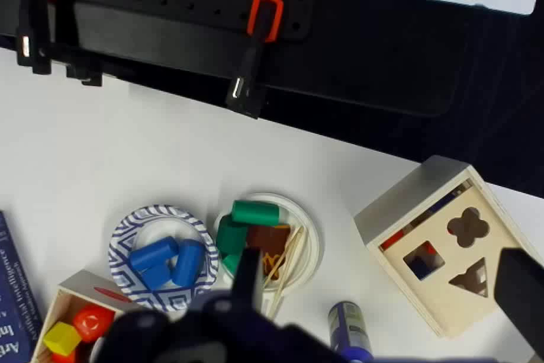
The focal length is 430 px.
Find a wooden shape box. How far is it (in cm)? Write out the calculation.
Position in the image: (448, 261)
Opposite edges: (400, 181), (495, 304)
Span in the image = sqrt((495 - 400)**2 + (304 - 181)**2) = 155 px
Physical span ~ 19.1 cm
Distance from the camera = focal length * physical span / span in the image = 430 * 19.1 / 155 = 53.0 cm
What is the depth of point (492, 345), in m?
0.655
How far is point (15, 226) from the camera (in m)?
0.629
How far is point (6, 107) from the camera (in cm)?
59.3
